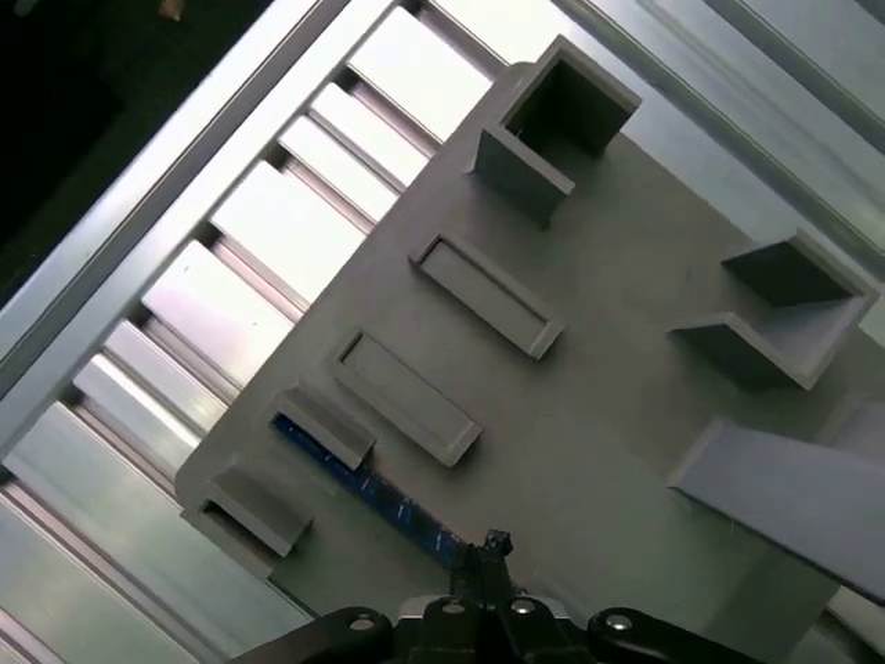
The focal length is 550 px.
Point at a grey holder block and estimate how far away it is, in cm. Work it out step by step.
Position in the image: (447, 259)
Opposite edges: (427, 242), (553, 342)
Size in the image = √((553 − 427)² + (342 − 242)²) = 161 px
Actual size ≈ 5.5 cm
Distance from the camera = focal length × actual size ÷ size in the image = 550 × 5.5 ÷ 161 = 18.8 cm
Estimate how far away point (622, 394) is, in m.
0.200
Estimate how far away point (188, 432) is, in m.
0.204
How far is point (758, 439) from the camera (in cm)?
17.4
